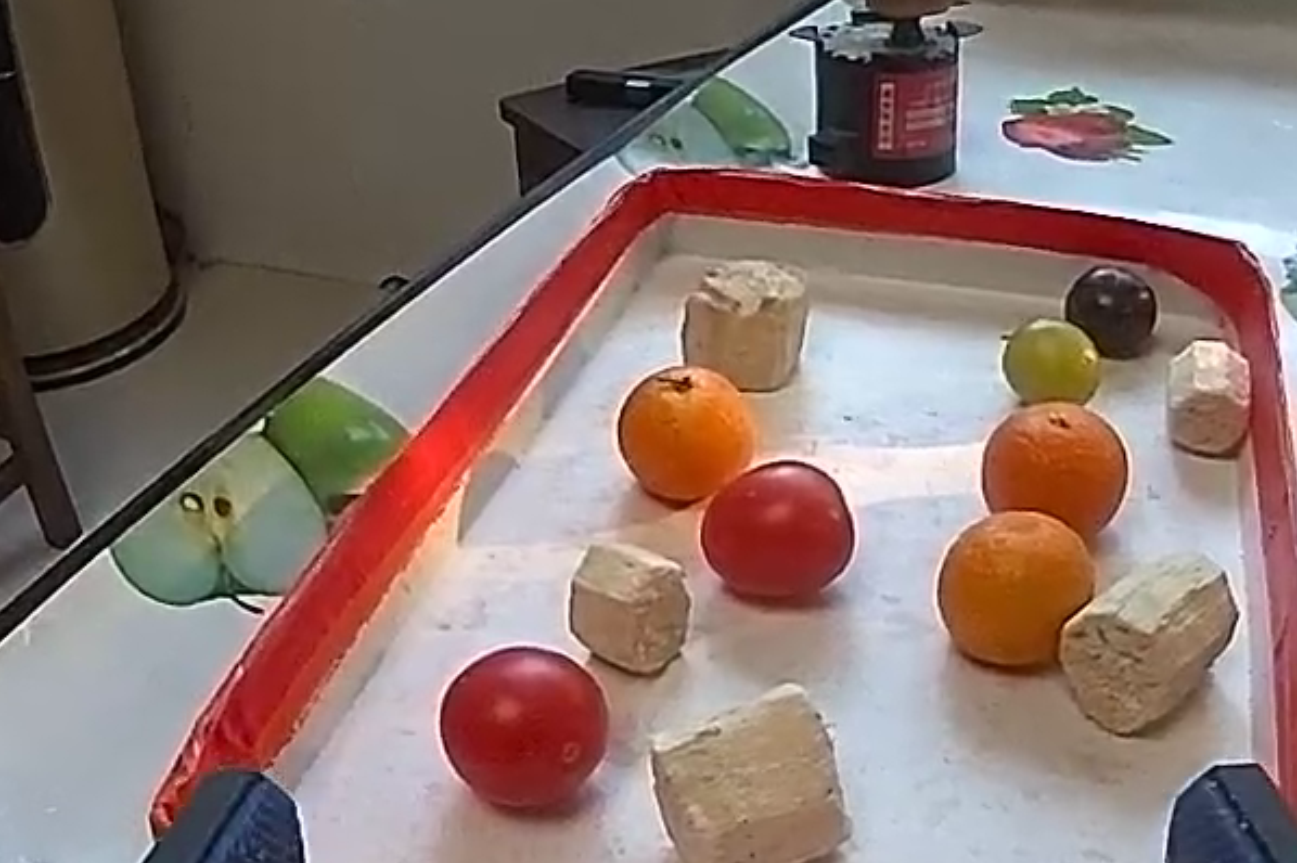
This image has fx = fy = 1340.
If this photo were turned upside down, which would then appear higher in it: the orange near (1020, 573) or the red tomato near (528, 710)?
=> The red tomato.
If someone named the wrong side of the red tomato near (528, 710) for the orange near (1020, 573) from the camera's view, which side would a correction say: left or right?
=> Right.
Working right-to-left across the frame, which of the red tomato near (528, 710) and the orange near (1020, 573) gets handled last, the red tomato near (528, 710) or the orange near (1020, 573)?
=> The red tomato.
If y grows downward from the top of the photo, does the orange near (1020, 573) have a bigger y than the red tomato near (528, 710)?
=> No.
